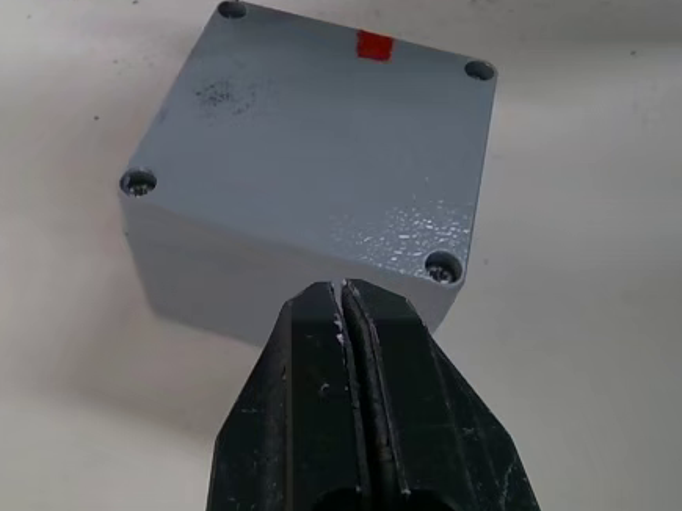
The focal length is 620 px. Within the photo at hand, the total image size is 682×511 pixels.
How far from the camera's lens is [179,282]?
152 millimetres

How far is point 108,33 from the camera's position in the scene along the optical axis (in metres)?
0.234

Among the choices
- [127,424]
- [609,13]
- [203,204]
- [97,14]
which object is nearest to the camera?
[203,204]

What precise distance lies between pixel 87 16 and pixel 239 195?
6.18 inches

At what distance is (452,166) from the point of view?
0.473ft

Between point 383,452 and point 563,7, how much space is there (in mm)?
269

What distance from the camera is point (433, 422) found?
0.065m

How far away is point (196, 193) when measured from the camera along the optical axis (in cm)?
13.0

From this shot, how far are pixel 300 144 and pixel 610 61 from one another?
0.586 feet

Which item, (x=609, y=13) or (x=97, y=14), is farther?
(x=609, y=13)

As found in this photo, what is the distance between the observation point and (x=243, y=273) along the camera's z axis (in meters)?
0.140

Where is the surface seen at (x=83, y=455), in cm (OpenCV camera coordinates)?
(-6.6, 5.1, 15.3)

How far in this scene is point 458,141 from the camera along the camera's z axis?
0.149 metres

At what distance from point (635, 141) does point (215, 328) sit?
6.79 inches

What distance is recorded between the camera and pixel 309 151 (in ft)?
0.464

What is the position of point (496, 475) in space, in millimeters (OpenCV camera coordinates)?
(15, 22, 63)

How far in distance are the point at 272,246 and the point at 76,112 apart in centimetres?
12.6

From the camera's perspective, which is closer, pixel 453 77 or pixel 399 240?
pixel 399 240

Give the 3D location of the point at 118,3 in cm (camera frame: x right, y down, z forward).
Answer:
(-9.1, -10.3, 24.4)

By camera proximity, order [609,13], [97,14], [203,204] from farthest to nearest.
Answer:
[609,13] → [97,14] → [203,204]

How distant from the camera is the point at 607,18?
0.917 feet

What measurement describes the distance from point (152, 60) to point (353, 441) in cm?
20.4

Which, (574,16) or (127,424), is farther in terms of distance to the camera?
(574,16)
